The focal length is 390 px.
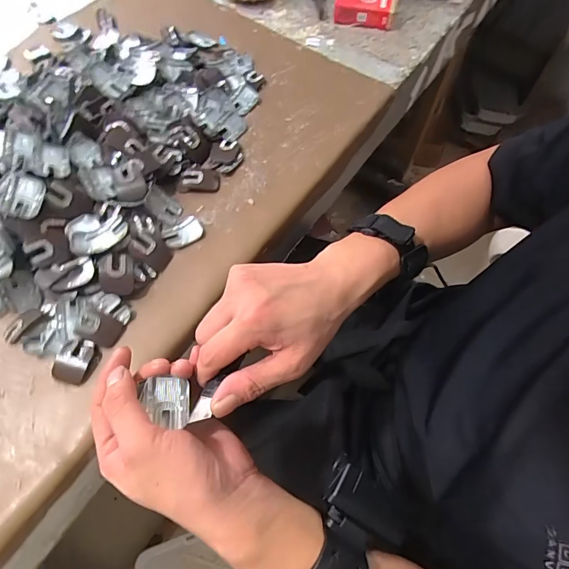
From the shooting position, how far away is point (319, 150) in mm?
489

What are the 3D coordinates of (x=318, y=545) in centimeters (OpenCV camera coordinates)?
(2.3, 17.4, 25.0)

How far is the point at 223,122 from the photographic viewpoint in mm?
494

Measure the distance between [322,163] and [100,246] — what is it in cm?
26.6

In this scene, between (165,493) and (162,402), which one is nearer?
(165,493)

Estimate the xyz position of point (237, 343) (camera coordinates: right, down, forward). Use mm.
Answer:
(-31, 40, 258)

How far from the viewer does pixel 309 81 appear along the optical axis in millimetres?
545

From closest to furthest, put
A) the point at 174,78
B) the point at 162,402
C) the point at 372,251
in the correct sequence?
the point at 162,402 → the point at 372,251 → the point at 174,78

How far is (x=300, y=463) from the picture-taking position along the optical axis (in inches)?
18.37

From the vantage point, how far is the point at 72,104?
444 mm

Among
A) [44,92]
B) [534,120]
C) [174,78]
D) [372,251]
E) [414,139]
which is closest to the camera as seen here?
[372,251]

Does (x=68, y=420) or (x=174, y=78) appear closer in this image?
(x=68, y=420)

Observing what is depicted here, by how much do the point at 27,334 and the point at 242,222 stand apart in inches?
9.16

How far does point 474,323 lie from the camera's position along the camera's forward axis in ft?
1.08

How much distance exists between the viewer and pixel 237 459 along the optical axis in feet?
0.88

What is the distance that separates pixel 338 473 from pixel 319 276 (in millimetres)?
145

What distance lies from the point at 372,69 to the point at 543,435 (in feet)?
1.67

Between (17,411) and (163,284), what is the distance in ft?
0.55

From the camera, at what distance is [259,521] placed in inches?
9.49

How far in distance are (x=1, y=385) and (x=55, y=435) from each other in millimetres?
69

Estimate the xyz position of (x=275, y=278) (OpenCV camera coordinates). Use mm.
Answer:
(-6, -4, 286)

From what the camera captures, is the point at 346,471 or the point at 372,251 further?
the point at 372,251

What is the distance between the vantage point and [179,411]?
26.8 cm
